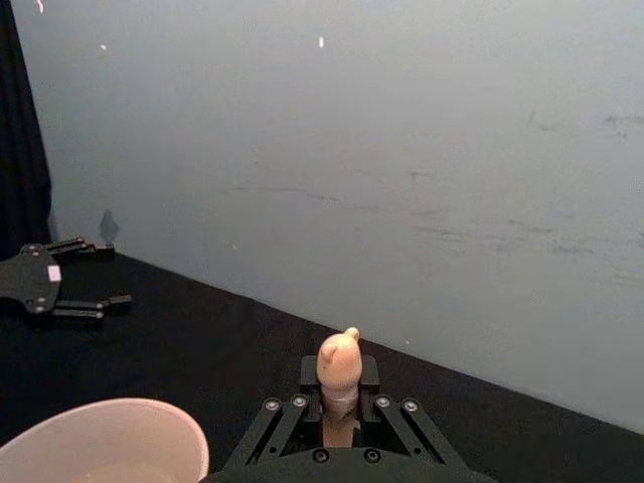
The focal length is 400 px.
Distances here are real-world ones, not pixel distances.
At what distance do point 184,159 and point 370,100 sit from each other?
0.327 m

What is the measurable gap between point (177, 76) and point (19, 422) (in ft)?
1.573

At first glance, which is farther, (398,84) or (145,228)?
(145,228)

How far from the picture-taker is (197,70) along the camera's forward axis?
571 millimetres

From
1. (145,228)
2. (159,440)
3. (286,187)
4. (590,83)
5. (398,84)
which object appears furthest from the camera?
(145,228)

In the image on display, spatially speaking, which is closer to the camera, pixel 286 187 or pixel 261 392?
pixel 261 392

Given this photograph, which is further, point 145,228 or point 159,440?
point 145,228

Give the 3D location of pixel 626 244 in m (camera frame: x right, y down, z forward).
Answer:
(0.278, 0.002, 0.356)

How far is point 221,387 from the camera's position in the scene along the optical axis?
0.415 metres

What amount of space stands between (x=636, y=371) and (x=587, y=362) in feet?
0.127

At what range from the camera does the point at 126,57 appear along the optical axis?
2.111ft

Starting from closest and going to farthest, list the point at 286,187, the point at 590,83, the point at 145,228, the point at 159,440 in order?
the point at 159,440 < the point at 590,83 < the point at 286,187 < the point at 145,228

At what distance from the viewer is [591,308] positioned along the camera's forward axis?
15.04 inches

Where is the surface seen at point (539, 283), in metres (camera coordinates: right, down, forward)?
(0.224, 0.042, 0.401)

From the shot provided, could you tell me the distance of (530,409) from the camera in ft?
1.310

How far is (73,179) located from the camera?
0.814m

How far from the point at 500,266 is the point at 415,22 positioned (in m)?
0.269

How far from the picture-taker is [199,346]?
485mm

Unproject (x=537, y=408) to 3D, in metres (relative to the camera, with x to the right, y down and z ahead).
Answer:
(0.222, 0.170, 0.400)

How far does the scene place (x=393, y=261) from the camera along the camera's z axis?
0.481 m

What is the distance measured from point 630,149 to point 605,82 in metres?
0.062

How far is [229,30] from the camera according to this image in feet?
1.724

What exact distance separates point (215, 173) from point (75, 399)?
1.132 ft
